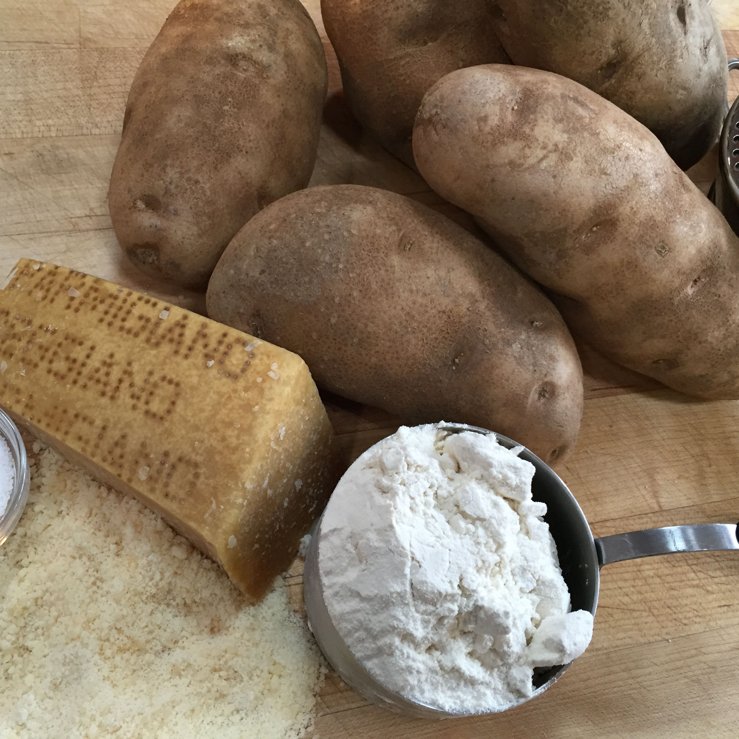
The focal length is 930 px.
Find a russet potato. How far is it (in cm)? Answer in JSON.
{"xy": [609, 231], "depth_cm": 28.6}
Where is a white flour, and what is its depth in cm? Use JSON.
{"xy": [447, 571], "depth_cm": 23.9}
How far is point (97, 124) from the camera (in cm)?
34.2
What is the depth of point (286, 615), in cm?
29.0
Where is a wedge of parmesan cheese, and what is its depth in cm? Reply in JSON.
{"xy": [163, 410], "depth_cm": 27.0}
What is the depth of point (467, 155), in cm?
27.8
